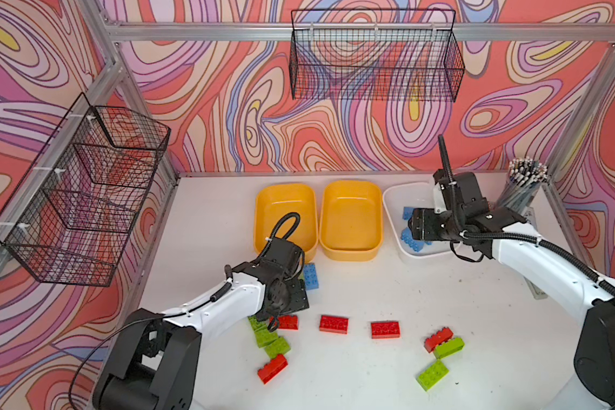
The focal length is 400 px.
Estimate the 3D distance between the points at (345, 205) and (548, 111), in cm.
64.2
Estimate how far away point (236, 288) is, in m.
0.597
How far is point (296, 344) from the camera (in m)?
0.899
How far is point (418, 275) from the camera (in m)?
0.990
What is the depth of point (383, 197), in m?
1.102
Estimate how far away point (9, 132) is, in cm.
67.1
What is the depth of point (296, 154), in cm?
123.9
